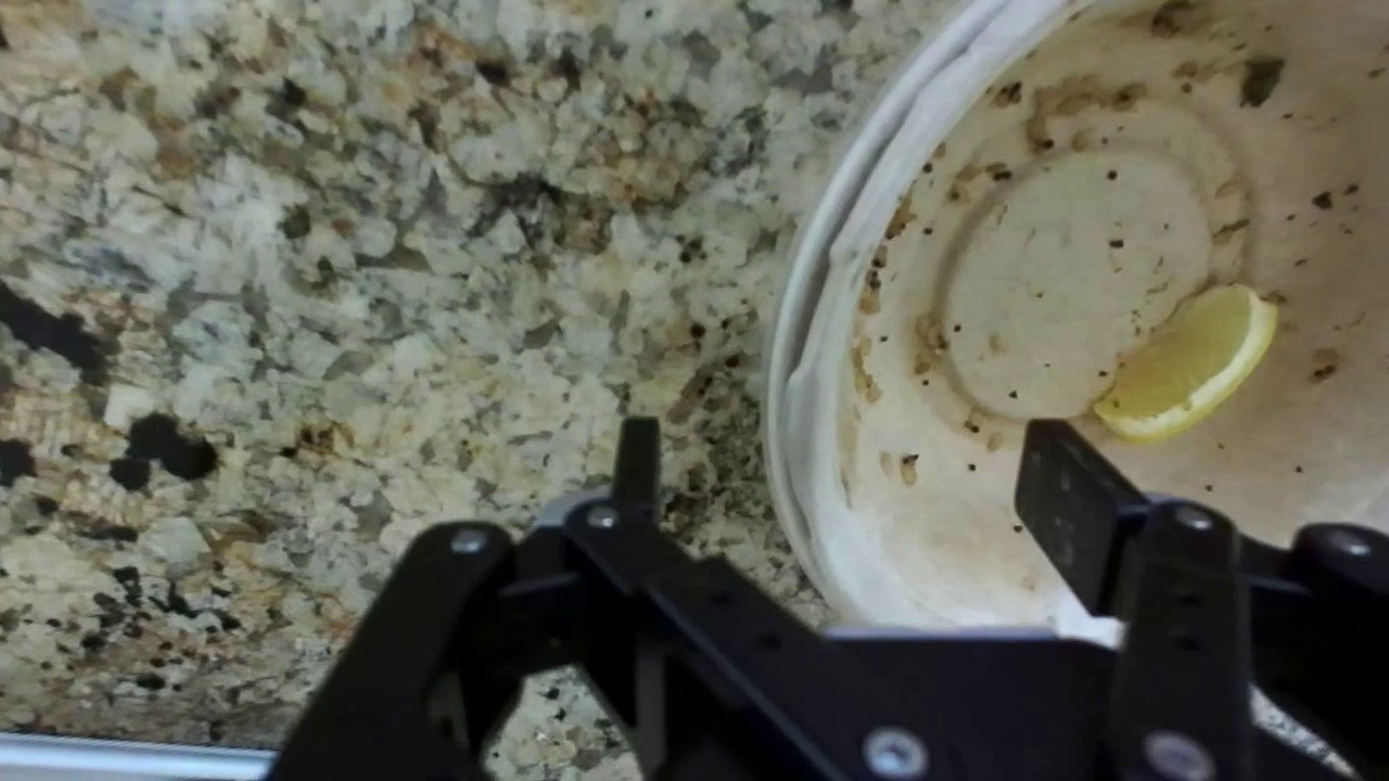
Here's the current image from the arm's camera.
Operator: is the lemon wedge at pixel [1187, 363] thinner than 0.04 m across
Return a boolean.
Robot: true
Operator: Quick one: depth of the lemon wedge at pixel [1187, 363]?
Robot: ~0.232 m
